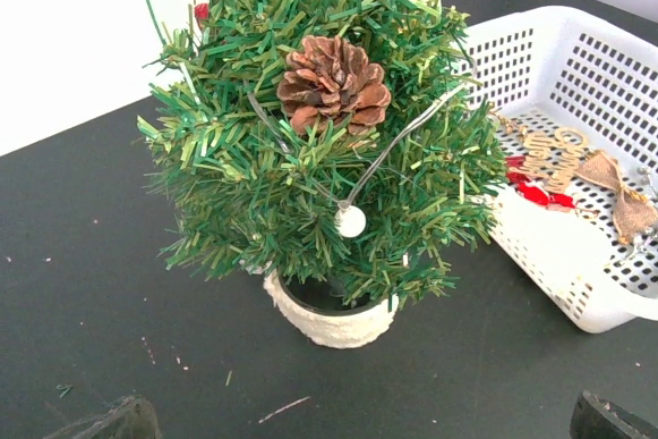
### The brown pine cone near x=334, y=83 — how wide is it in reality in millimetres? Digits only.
43

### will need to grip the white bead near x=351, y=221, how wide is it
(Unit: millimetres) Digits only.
15

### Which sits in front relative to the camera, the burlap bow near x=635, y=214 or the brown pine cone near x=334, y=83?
brown pine cone

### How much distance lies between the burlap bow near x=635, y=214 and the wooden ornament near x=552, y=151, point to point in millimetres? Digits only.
121

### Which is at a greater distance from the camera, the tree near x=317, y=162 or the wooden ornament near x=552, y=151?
wooden ornament

